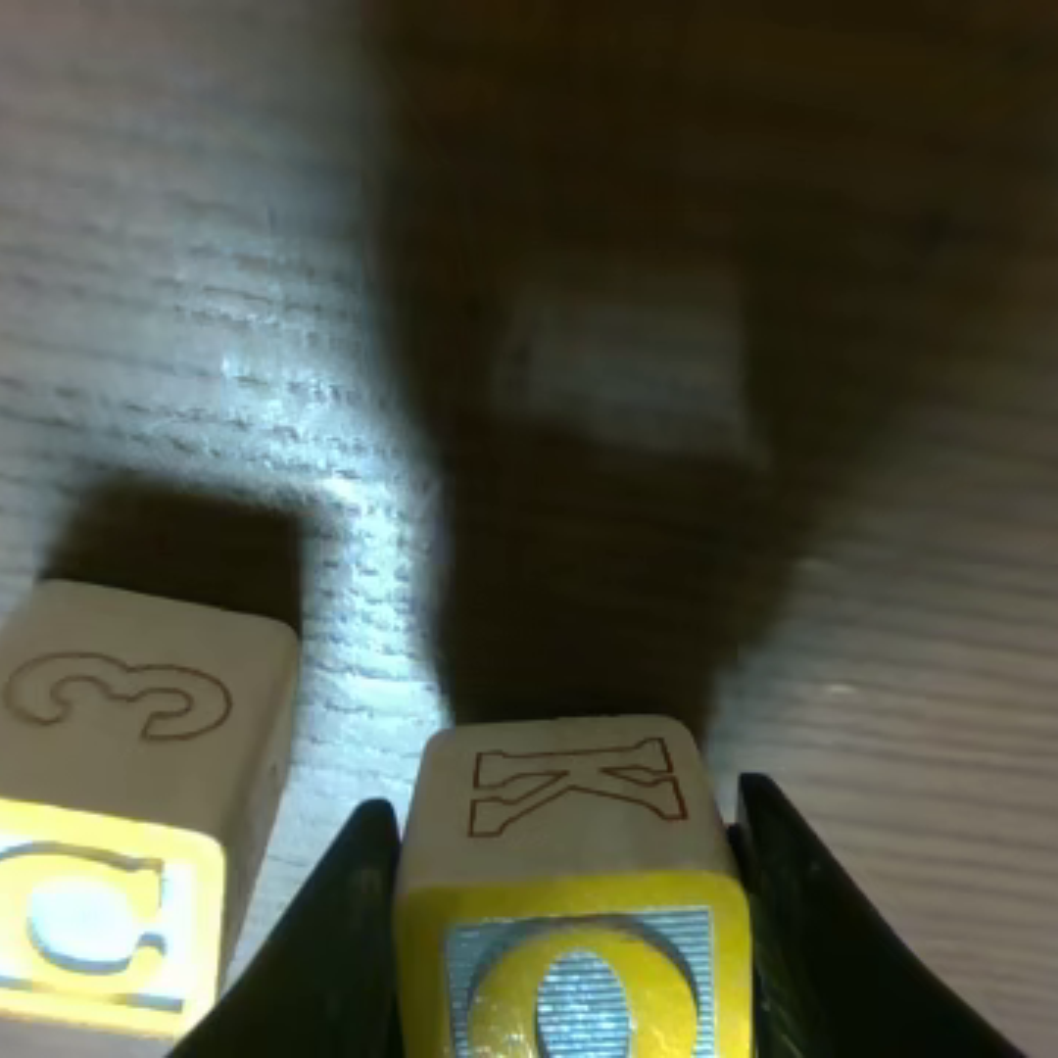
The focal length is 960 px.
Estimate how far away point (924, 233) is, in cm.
8.4
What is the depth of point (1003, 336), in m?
0.089
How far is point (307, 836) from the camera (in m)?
0.122
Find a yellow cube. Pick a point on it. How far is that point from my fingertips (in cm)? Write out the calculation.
Where the fingertips would meet: pixel (537, 874), depth ~ 9.5 cm
Yellow cube: pixel (571, 921), depth ~ 7.9 cm
Forward = object depth - fingertip depth = 7.9 - 9.5 = -1.6 cm
Right of the fingertips ~ 0.3 cm
Down from the fingertips ~ -0.2 cm
Distance = sqrt(forward**2 + right**2 + down**2) = sqrt((-1.6)**2 + 0.3**2 + (-0.2)**2) = 1.6 cm
